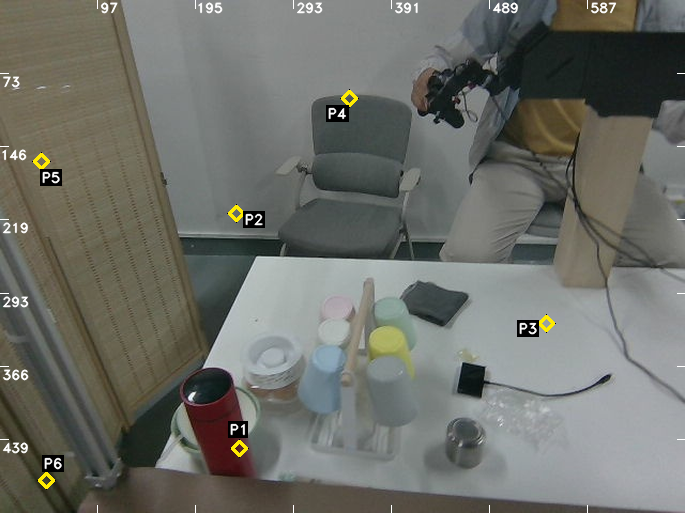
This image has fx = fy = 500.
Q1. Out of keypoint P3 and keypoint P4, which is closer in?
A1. Keypoint P3, it seems.

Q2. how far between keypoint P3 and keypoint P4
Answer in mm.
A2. Best guess: 1390 millimeters.

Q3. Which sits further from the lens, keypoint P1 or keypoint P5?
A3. Keypoint P5, by depth.

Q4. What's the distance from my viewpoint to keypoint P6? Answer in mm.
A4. Maybe 1183 millimeters.

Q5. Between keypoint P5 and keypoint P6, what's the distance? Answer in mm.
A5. 754 millimeters or so.

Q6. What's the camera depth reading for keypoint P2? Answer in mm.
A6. 2504 millimeters.

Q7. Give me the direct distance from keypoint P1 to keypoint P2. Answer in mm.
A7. Close to 1937 millimeters.

